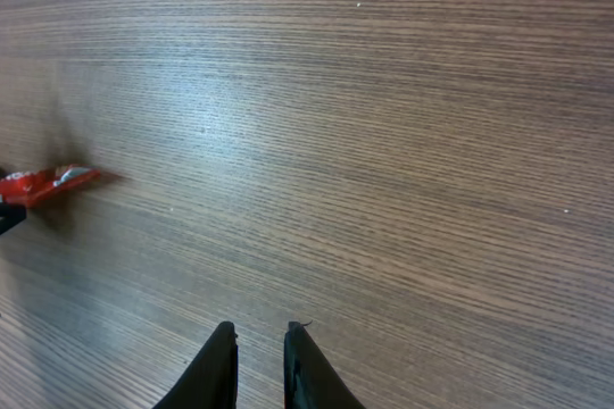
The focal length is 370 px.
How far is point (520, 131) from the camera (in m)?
0.17
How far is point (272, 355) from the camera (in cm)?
23.2
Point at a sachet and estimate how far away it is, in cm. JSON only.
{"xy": [38, 184], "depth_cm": 28.9}
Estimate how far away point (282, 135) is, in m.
0.22
